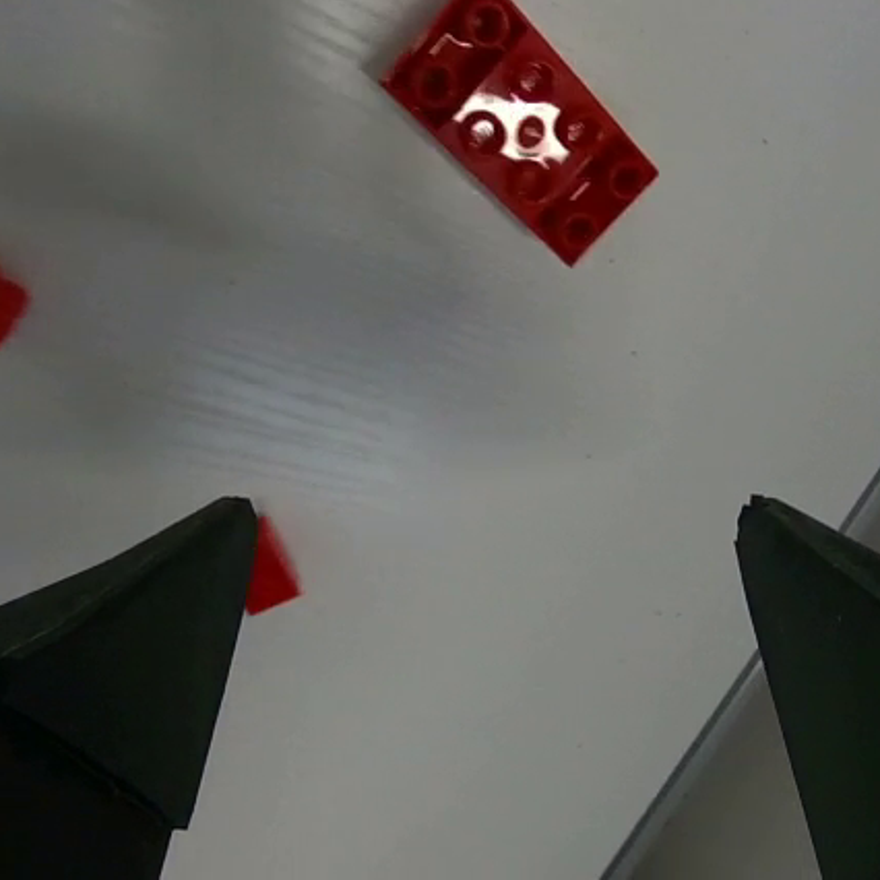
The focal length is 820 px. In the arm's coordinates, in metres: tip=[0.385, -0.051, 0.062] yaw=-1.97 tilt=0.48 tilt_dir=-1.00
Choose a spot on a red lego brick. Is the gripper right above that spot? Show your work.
Red lego brick: at (482, 79)
Going straight down, the gripper lands at: (409, 344)
Gap right in the image ≈ 0.017 m
Gap up in the image ≈ 0.069 m
Image right, in the arm's axes = (cos(yaw), sin(yaw)) = (cos(-1.97), sin(-1.97)) = (-0.389, -0.921)
Image up, in the arm's axes = (-sin(yaw), cos(yaw)) = (0.921, -0.389)
Move = gap right × image right + gap up × image up = 0.017 × (-0.389, -0.921) + 0.069 × (0.921, -0.389) = (0.057, -0.042) m
New position = tip + move = (0.385, -0.051) + (0.057, -0.042) = (0.442, -0.093) m
Length of the move = √(0.057² + (-0.042)²) = 0.071 m
Lined up (within 0.02 m)? 0.071 ≥ 0.02, so no
